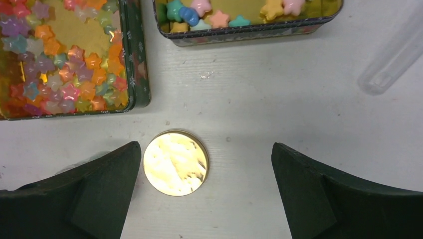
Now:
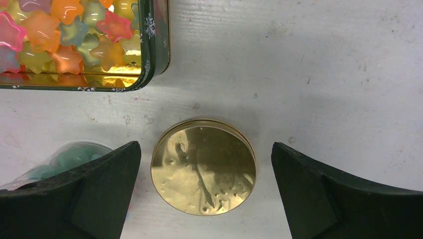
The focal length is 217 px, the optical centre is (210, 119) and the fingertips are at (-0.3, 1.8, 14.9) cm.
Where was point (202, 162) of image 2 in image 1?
[174, 157]
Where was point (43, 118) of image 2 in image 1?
[83, 138]
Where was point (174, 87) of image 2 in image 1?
[155, 114]
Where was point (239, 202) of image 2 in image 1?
[200, 184]
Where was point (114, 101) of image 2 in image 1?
[122, 124]
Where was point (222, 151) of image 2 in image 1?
[186, 149]
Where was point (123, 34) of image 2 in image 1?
[125, 87]
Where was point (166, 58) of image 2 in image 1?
[146, 96]
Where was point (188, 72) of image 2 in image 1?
[161, 104]
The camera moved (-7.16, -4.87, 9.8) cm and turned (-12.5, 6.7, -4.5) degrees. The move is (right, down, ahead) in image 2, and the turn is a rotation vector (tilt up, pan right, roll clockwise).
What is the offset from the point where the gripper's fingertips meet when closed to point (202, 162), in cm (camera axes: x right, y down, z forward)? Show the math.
Same point in image 1: (174, 157)
Lens distortion: small
With the camera's turn undone = (174, 157) rotated by (12.5, -6.7, 4.5) degrees = (147, 106)
Disparity in y = 106 − 162 = -56 px
Pixels from centre = 106 − 119 = -13 px
Depth = (focal length × move down − pixels from centre × move ahead) ÷ disparity = (217 × (-4.87) − (-13) × 9.8) ÷ (-56) = (-1056.79 − (-127.4)) ÷ (-56) = -929.39 ÷ (-56) = 16.6 cm
Right of the camera = (x − centre x) × depth ÷ focal length = (202 − 210) × 16.6 ÷ 217 = -0.6 cm
Down from the camera = (y − centre y) × depth ÷ focal length = (162 − 119) × 16.6 ÷ 217 = 3.3 cm
Offset = (right, down, depth) − fingertips = (-0.6, 3.3, 16.6) − (-0.3, 1.8, 14.9) = (-0.3, 1.5, 1.7) cm
Would closing now pinch that exact spot? no
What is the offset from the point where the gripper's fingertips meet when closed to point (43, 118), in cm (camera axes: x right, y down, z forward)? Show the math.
Same point in image 1: (83, 138)
Lens distortion: small
With the camera's turn undone = (83, 138) rotated by (12.5, -6.7, 4.5) degrees = (45, 78)
Disparity in y = 78 − 118 = -40 px
Pixels from centre = 78 − 119 = -41 px
Depth = (focal length × move down − pixels from centre × move ahead) ÷ disparity = (217 × (-4.87) − (-41) × 9.8) ÷ (-40) = (-1056.79 − (-401.8)) ÷ (-40) = -654.99 ÷ (-40) = 16.4 cm
Right of the camera ≈ -12.8 cm
Down from the camera ≈ -0.1 cm
Offset = (right, down, depth) − fingertips = (-12.8, -0.1, 16.4) − (-0.3, 1.8, 14.9) = (-12.5, -1.9, 1.5) cm
Would closing now pinch that exact spot? no
